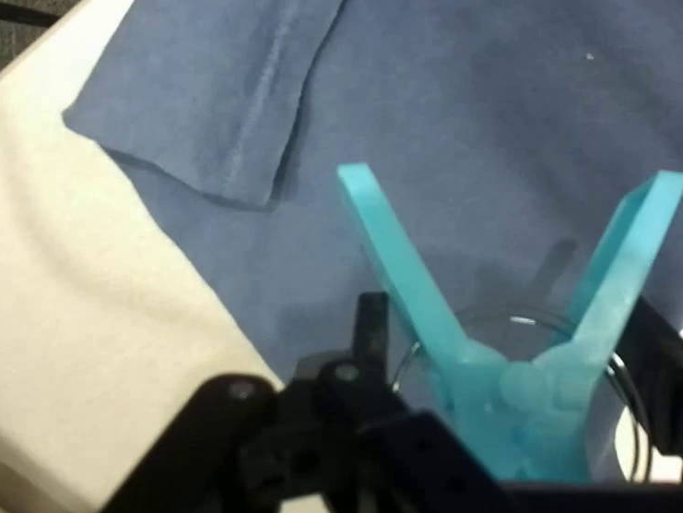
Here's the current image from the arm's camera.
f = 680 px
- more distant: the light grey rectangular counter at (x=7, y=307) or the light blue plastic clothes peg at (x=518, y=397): The light grey rectangular counter.
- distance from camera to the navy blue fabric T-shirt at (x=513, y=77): 238 millimeters.
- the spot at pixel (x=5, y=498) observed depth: 351 millimeters.
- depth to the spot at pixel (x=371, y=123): 250 millimeters.
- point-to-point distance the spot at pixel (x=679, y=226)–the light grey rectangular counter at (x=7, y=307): 284 millimeters.
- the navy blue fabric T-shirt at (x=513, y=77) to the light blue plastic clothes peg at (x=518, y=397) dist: 140 millimeters.
